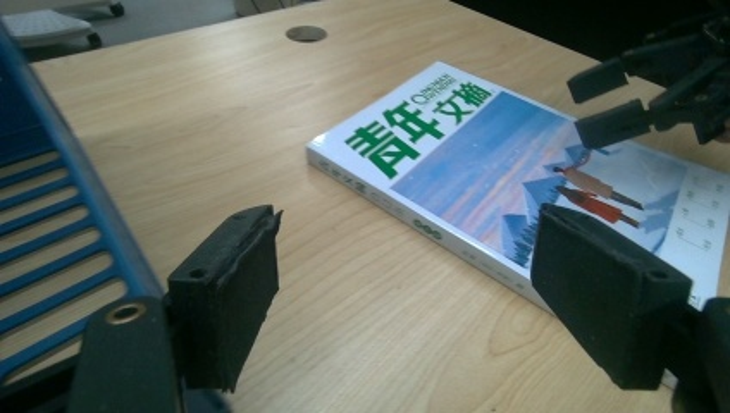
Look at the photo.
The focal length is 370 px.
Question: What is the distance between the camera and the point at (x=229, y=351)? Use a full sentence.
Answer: Judging by eye, the point at (x=229, y=351) is 0.065 meters from the camera.

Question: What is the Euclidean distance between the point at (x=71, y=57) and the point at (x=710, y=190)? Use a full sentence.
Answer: Between the point at (x=71, y=57) and the point at (x=710, y=190), the distance is 0.573 meters.

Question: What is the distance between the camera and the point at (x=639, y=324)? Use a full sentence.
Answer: The range from the camera to the point at (x=639, y=324) is 0.062 meters.

